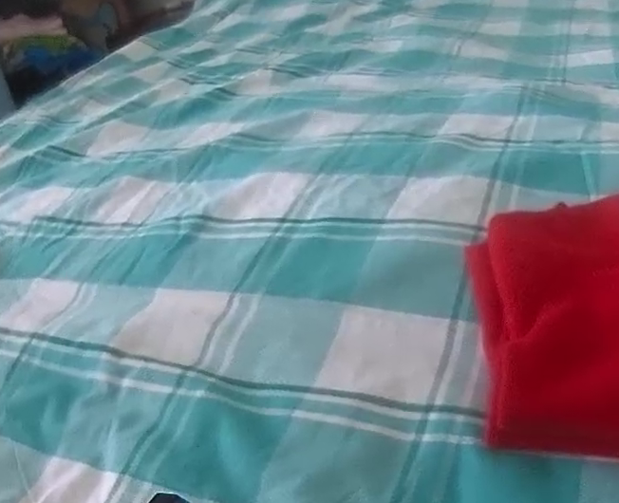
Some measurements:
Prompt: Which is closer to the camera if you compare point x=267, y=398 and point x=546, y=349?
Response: Point x=546, y=349.

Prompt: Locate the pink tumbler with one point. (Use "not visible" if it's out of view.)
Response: not visible

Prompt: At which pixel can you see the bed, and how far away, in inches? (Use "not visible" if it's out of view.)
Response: x=353, y=234, 19.0in

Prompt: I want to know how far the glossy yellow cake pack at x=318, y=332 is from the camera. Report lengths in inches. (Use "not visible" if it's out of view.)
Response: not visible

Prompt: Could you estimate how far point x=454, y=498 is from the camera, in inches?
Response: 11.1in.

